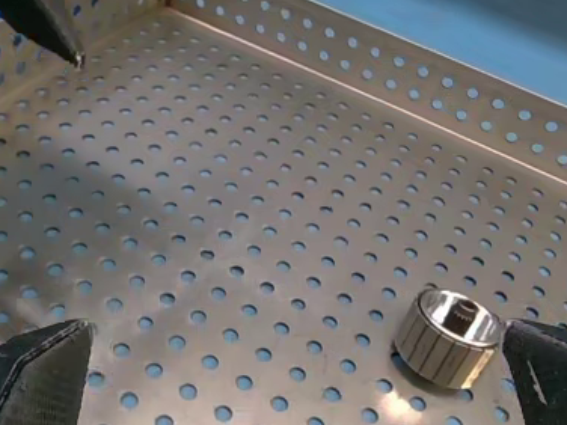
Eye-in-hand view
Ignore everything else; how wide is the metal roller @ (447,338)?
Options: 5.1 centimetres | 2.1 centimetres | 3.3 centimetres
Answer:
3.3 centimetres
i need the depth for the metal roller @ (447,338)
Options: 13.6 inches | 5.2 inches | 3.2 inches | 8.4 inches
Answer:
8.4 inches
